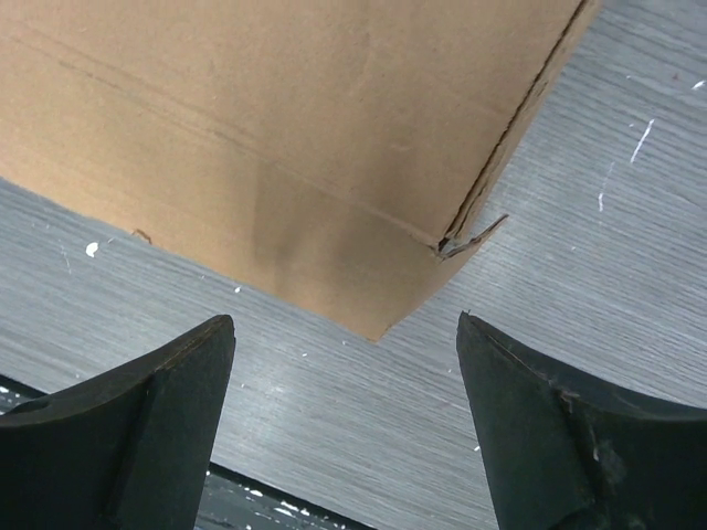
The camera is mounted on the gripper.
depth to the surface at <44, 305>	244 mm.
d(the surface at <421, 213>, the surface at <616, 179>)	105 mm.
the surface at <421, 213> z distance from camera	125 mm.
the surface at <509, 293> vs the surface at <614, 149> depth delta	31 mm.
